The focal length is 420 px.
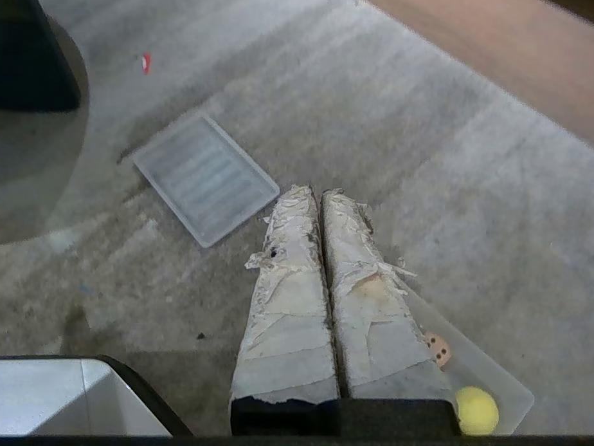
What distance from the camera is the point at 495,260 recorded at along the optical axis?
0.726 metres

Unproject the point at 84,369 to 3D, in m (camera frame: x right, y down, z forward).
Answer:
(-0.222, 0.153, 0.418)

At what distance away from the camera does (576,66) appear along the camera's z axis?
925 mm

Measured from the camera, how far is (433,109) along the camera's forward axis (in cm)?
87.6

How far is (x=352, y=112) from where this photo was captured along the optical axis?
876 millimetres

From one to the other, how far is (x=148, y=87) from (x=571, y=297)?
0.932 metres

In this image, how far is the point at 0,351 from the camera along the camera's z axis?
672 mm

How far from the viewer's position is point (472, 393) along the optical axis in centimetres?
58.6

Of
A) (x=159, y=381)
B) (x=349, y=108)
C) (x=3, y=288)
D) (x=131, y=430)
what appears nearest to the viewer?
(x=131, y=430)

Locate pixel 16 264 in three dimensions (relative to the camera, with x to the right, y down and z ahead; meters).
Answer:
(-0.524, 0.078, 0.743)

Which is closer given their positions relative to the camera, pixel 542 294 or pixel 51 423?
pixel 51 423

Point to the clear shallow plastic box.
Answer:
[502,386]

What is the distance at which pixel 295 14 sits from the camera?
102.0 centimetres

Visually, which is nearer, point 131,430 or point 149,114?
point 131,430

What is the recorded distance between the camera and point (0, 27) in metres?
0.694

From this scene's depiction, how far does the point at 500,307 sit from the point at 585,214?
0.831ft

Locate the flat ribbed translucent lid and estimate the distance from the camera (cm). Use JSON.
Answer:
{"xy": [207, 177], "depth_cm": 81.2}

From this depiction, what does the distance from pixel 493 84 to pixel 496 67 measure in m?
0.058

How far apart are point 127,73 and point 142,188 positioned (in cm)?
32.6
